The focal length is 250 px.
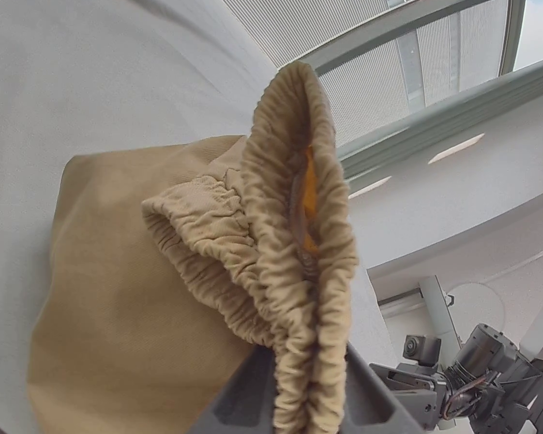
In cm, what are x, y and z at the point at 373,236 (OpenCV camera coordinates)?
(84.3, 17.2, 197.2)

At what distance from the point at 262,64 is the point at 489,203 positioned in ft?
6.21

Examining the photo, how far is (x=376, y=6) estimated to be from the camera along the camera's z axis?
0.98 m

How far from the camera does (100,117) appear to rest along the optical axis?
0.22 meters

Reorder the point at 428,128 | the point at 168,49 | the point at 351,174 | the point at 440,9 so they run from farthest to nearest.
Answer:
the point at 351,174 > the point at 428,128 > the point at 440,9 > the point at 168,49

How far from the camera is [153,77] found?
31.2cm

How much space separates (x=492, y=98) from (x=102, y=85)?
2.29 metres

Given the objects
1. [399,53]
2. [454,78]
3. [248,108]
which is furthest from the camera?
[454,78]

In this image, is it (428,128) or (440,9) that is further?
(428,128)

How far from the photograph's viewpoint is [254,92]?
0.68 metres

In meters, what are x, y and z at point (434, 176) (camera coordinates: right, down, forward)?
(1.339, -0.319, 1.787)

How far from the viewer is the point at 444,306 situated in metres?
1.76

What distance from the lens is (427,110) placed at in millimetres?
1516

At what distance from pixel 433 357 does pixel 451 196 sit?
6.400 feet

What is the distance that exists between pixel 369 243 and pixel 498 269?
1399mm

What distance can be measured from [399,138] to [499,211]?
98.2cm

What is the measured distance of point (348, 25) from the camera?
108.3cm

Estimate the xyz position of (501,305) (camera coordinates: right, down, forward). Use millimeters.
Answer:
(2152, 894, 1746)

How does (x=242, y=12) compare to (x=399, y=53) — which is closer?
(x=242, y=12)

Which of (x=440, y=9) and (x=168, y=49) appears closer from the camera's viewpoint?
(x=168, y=49)

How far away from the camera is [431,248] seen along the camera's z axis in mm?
1812

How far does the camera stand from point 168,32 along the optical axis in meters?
0.38

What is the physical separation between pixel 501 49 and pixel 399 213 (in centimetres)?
152.7
